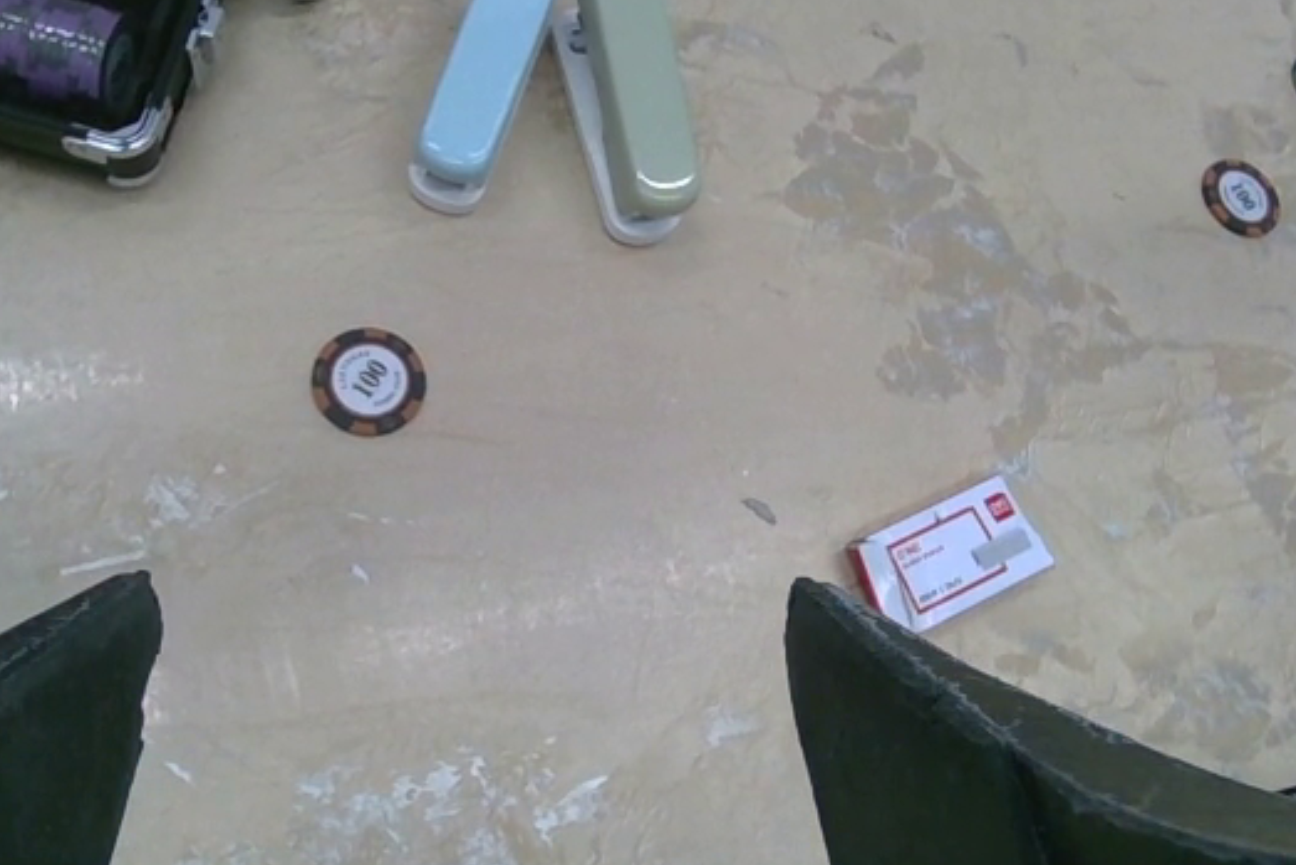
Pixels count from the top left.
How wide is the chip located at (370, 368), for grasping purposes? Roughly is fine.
A grasp on the chip located at (370, 368) requires a jaw opening of about 4 cm.
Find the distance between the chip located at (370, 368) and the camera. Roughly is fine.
From where the picture was taken, the chip located at (370, 368) is about 38 cm away.
